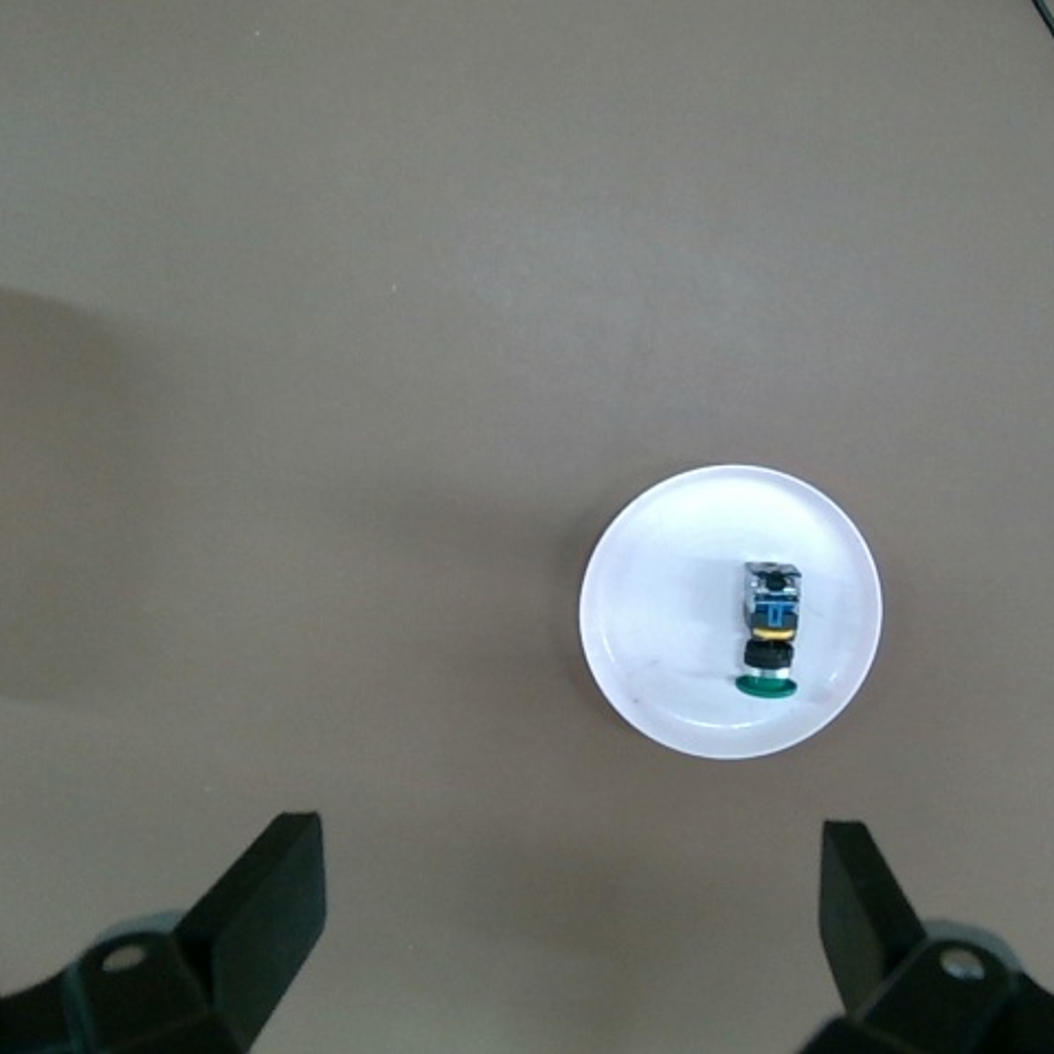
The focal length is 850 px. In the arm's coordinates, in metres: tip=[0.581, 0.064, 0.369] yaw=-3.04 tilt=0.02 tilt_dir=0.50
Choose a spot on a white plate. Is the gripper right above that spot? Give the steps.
White plate: at (653, 572)
Spot straight below the gripper: (621, 554)
Gap right in the image ≈ 0.020 m
Gap up in the image ≈ -0.012 m
Image right, in the arm's axes = (cos(yaw), sin(yaw)) = (cos(-3.04), sin(-3.04)) = (-0.995, -0.101)
Image up, in the arm's axes = (-sin(yaw), cos(yaw)) = (0.101, -0.995)
Move = gap right · image right + gap up · image up = 0.020 · (-0.995, -0.101) + (-0.012) · (0.101, -0.995) = (-0.021, 0.010) m
Goal = tip + move = (0.581, 0.064) + (-0.021, 0.010) = (0.560, 0.074) m
Distance to move = √((-0.021)² + 0.010²) = 0.023 m
Lined up (within 0.02 m)? 0.023 ≥ 0.02, so no
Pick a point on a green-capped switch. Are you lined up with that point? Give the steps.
Green-capped switch: at (769, 626)
Spot straight below the gripper: (621, 554)
Gap right in the image ≈ 0.088 m
Gap up in the image ≈ -0.041 m
Image right, in the arm's axes = (cos(yaw), sin(yaw)) = (cos(-3.04), sin(-3.04)) = (-0.995, -0.101)
Image up, in the arm's axes = (-sin(yaw), cos(yaw)) = (0.101, -0.995)
Move = gap right · image right + gap up · image up = 0.088 · (-0.995, -0.101) + (-0.041) · (0.101, -0.995) = (-0.092, 0.032) m
Goal = tip + move = (0.581, 0.064) + (-0.092, 0.032) = (0.489, 0.096) m
Distance to move = √((-0.092)² + 0.032²) = 0.097 m
Lined up (within 0.02 m)? 0.097 ≥ 0.02, so no
